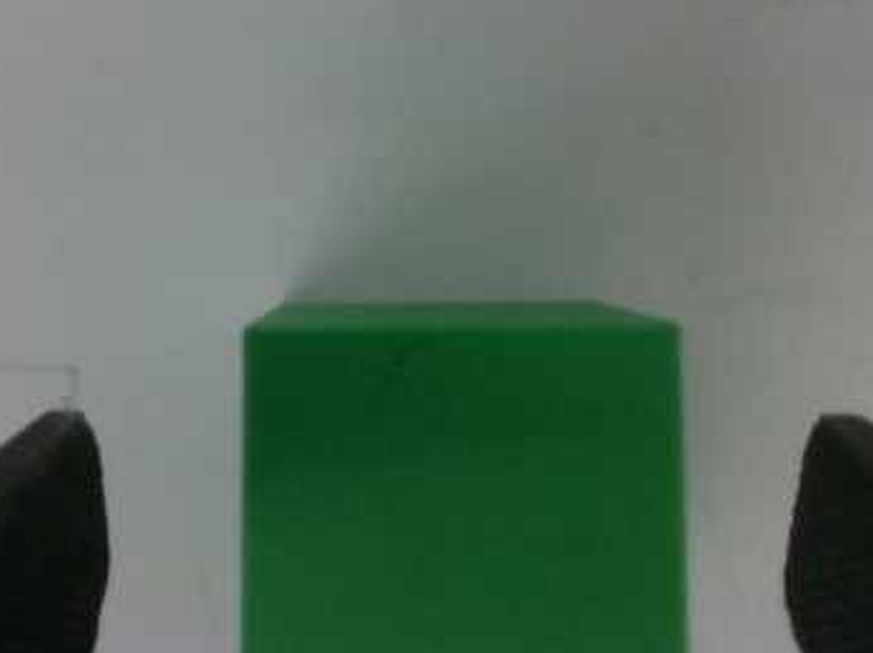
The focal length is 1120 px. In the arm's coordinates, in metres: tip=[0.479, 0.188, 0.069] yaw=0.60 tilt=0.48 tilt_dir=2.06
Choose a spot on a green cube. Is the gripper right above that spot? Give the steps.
Green cube: at (465, 504)
Where the gripper would land: (435, 513)
Gap right in the image: about 0.003 m
Gap up in the image: about 0.001 m
Image right, in the arm's axes = (cos(yaw), sin(yaw)) = (cos(0.60), sin(0.60)) = (0.825, 0.565)
Image up, in the arm's axes = (-sin(yaw), cos(yaw)) = (-0.565, 0.825)
Move = gap right * image right + gap up * image up = 0.003 * (0.825, 0.565) + 0.001 * (-0.565, 0.825) = (0.002, 0.003) m
Goal = tip + move = (0.479, 0.188) + (0.002, 0.003) = (0.481, 0.191) m
Distance to move = sqrt(0.002^2 + 0.003^2) = 0.004 m
Lined up (within 0.02 m)? 0.004 < 0.02, so yes
